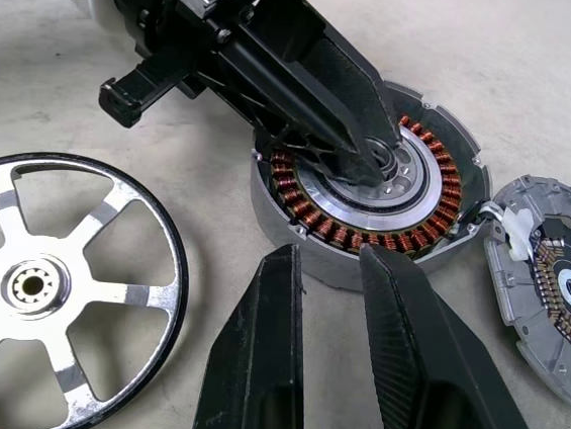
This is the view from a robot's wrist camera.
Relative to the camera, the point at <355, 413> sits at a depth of 6.0 centimetres.
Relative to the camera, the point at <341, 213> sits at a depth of 9.7 centimetres.
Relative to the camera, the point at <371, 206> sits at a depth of 10.1 centimetres.
